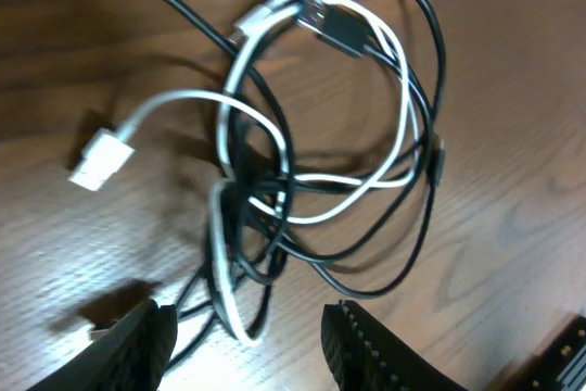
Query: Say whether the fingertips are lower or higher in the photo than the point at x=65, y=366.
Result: Higher
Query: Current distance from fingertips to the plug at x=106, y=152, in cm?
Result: Roughly 9.2cm
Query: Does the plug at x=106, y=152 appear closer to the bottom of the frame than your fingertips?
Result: No
